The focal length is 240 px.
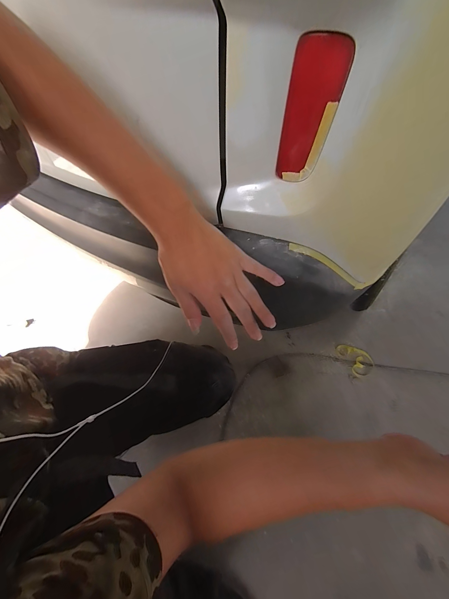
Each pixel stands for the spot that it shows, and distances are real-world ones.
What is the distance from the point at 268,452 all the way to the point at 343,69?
1.268 feet

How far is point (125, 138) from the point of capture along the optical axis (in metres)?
0.230

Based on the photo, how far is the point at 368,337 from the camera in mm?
855

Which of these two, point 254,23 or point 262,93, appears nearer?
point 254,23

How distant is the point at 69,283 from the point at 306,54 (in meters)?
1.089

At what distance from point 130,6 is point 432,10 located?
233 millimetres

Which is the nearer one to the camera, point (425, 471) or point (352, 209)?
point (425, 471)

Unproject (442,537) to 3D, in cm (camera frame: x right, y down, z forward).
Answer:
(51.4, 56.3, 57.4)

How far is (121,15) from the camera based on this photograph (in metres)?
0.216

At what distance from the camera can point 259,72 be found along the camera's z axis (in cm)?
22.2

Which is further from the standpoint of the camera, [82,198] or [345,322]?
[345,322]

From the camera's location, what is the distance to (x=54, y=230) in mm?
521

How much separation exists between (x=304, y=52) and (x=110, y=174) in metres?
0.202

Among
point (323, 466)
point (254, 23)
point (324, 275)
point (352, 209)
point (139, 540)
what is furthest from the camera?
point (324, 275)

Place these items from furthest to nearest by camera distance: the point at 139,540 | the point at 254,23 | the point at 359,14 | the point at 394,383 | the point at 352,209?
the point at 394,383
the point at 352,209
the point at 139,540
the point at 254,23
the point at 359,14

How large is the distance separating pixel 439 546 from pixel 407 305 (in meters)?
0.701

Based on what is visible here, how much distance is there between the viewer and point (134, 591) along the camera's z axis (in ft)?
0.666

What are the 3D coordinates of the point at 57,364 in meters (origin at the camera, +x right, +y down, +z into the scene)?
(-0.322, 0.126, 0.467)

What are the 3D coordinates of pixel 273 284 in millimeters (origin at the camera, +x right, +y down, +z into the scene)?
(62, -19, 308)

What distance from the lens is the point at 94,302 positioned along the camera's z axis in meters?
1.078

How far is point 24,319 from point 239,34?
1.163 meters

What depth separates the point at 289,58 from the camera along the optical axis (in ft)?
0.686

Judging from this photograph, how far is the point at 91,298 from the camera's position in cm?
106.9
